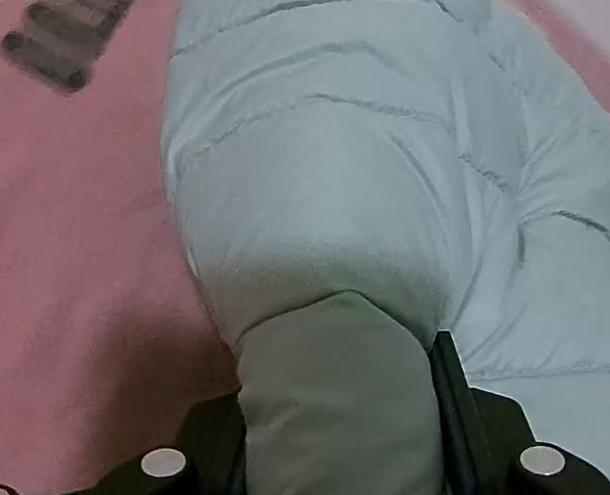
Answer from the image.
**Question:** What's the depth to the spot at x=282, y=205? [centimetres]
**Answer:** 11.0 cm

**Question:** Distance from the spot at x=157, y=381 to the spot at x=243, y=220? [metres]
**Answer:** 0.087 m

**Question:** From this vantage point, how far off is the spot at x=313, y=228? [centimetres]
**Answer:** 10.6 cm

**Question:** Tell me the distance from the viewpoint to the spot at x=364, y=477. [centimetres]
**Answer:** 7.7 cm

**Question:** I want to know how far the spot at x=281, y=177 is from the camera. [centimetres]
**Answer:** 11.3 cm

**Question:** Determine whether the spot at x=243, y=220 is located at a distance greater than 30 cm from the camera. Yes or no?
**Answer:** no

